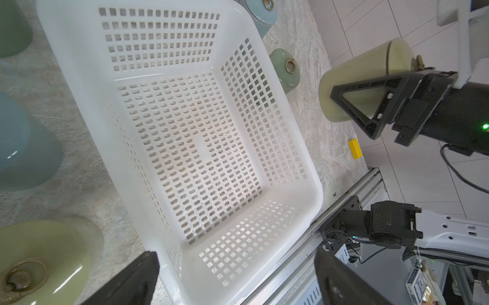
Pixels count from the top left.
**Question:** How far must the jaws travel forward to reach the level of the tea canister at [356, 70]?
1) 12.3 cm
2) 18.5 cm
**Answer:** 2

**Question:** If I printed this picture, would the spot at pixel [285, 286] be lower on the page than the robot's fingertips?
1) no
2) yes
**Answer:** 2

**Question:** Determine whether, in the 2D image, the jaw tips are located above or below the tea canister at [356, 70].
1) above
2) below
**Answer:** 2

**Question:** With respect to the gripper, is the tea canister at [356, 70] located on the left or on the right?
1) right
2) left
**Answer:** 1

